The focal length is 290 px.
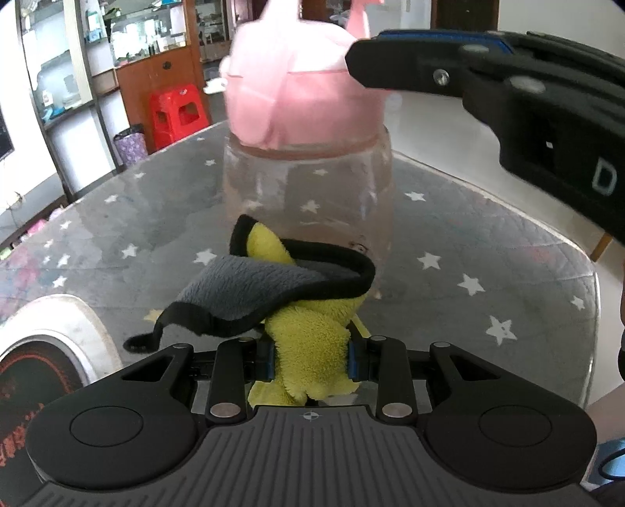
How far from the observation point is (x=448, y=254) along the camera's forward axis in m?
0.27

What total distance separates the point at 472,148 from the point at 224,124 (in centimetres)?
240.3

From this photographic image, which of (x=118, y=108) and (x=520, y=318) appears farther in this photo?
(x=118, y=108)

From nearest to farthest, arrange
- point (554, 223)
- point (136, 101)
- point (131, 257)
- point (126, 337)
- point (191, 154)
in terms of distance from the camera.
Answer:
point (126, 337), point (131, 257), point (191, 154), point (554, 223), point (136, 101)

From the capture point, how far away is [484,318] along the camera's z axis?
0.724ft

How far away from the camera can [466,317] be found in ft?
0.73

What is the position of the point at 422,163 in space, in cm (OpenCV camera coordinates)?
(17.2, -14.3, 40.9)

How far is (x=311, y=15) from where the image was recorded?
2.76 metres

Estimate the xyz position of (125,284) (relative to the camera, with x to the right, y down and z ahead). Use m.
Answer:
(-0.191, 0.029, 0.257)

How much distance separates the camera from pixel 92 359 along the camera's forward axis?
0.20 m

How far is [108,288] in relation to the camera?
25.3 cm

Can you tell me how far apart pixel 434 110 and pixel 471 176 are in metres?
1.56

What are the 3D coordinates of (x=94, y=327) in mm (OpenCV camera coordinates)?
(-208, 69, 219)

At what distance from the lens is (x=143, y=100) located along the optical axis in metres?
1.74

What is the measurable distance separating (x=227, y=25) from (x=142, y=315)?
5.24 metres

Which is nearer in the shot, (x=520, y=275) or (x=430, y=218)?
(x=520, y=275)

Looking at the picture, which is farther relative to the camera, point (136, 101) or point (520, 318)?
point (136, 101)

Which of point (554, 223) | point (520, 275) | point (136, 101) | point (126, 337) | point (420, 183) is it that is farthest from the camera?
point (136, 101)

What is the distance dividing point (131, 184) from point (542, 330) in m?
0.58

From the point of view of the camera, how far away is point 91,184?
67.05 inches

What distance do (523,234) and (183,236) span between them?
408 mm

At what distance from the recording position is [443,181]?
0.37 metres

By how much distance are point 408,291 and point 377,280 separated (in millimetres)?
30
